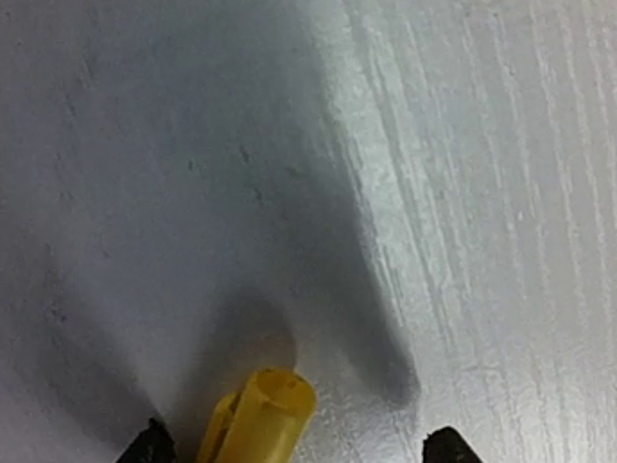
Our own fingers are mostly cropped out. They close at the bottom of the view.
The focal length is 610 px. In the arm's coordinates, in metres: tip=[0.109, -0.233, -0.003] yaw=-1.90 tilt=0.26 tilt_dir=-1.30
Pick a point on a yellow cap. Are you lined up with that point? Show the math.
Yellow cap: at (255, 431)
Where the gripper would land: (301, 433)
Offset right in the image ~ -0.009 m
Offset up in the image ~ 0.012 m
Image right, in the arm's axes = (cos(yaw), sin(yaw)) = (cos(-1.90), sin(-1.90)) = (-0.323, -0.946)
Image up, in the arm's axes = (-sin(yaw), cos(yaw)) = (0.946, -0.323)
Move = offset right * image right + offset up * image up = -0.009 * (-0.323, -0.946) + 0.012 * (0.946, -0.323) = (0.014, 0.005) m
Target = tip + move = (0.109, -0.233) + (0.014, 0.005) = (0.123, -0.228) m
Length of the move = sqrt(0.014**2 + 0.005**2) = 0.015 m
Lined up (within 0.02 m)? 0.015 < 0.02, so yes
